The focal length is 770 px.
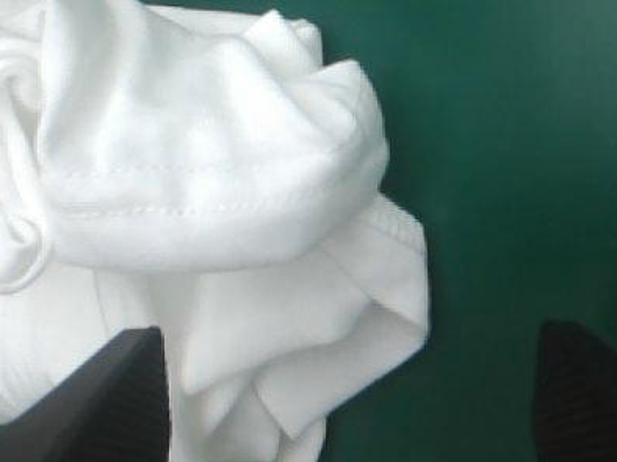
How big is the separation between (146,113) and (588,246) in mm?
81

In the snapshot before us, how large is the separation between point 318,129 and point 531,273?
0.168 ft

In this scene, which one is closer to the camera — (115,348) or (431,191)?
(115,348)

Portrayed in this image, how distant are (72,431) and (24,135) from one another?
0.074 metres

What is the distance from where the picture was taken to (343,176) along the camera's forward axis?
0.419 feet

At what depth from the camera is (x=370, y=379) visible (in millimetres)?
165

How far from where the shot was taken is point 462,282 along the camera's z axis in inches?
6.10

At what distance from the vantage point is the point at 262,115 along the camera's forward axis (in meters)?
0.131

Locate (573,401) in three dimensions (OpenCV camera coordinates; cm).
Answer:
(3.5, 2.2, 10.4)

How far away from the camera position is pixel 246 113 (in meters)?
0.131

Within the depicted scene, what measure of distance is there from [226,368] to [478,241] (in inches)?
2.18

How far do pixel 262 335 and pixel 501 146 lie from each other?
0.192 ft

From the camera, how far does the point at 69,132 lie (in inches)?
5.04

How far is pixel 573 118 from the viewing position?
135 mm

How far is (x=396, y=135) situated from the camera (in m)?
0.156

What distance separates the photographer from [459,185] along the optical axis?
15.1 cm

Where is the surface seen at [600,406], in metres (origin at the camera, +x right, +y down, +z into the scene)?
(0.035, 0.021, 0.095)

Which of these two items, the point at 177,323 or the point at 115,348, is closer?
the point at 115,348

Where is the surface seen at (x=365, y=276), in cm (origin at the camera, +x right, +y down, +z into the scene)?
(1.1, 0.9, 15.0)

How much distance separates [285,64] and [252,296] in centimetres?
4.5
